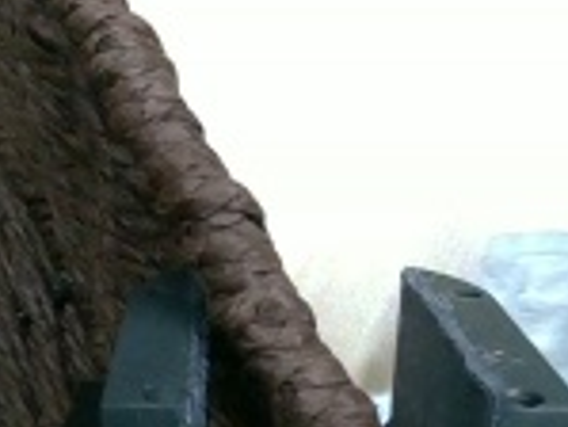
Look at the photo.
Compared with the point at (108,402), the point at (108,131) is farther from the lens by 0.04 m.
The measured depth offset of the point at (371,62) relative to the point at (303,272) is 0.04 m.
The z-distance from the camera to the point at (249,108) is 0.24 m.
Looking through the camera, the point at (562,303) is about 0.23 m away.
